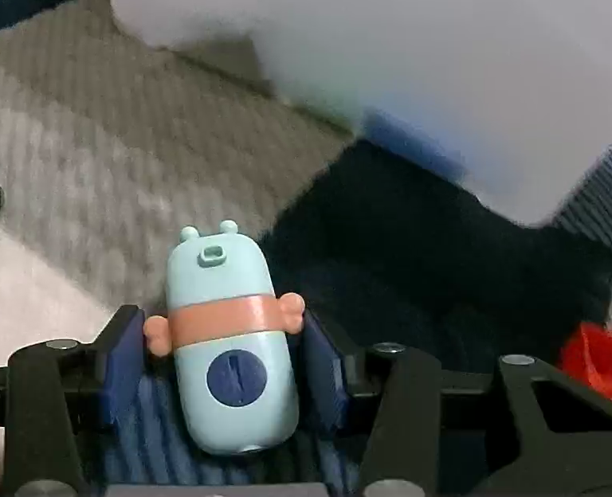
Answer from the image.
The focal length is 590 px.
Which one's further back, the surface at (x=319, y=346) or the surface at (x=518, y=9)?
surface at (x=518, y=9)
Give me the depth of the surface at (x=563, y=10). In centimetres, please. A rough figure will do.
17
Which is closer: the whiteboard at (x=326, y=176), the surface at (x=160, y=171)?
Not in view
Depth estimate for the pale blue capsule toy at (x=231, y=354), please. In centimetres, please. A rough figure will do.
13
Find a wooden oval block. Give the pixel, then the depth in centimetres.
Wooden oval block not visible
